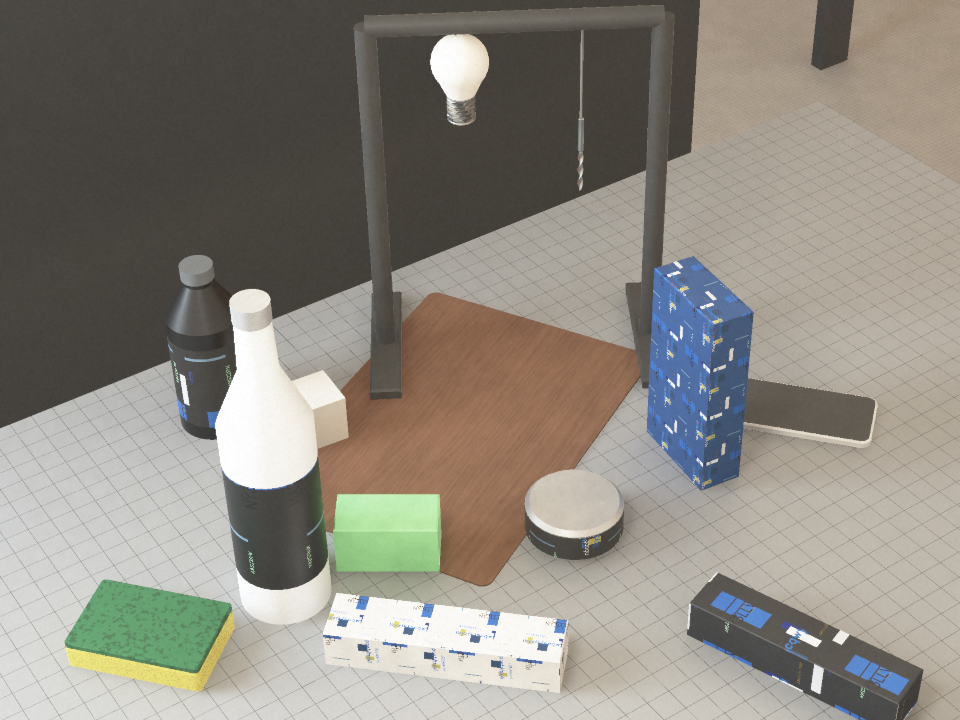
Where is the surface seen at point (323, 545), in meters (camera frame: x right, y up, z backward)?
(-0.127, -0.150, -1.446)

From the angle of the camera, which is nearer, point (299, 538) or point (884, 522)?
point (299, 538)

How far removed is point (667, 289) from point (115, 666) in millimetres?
552

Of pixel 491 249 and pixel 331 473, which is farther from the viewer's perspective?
pixel 491 249

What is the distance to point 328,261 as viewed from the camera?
2119mm

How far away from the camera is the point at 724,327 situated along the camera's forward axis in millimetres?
1473

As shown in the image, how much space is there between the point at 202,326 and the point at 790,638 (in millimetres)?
576

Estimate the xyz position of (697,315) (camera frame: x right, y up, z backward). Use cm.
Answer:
(18.1, 3.7, -148.5)

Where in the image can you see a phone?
[809, 413]

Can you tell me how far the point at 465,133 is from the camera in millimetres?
2140

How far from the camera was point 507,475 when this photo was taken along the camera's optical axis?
1.60m

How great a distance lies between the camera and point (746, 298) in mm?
1804

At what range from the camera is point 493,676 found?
1399 millimetres

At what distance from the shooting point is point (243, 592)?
1463 millimetres

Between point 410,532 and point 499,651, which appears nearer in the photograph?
point 499,651

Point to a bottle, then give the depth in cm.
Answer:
[200,346], 158.1 cm

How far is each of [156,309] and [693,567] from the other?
0.78 meters

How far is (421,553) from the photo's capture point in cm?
149.0

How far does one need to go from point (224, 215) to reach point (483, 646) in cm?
77.3
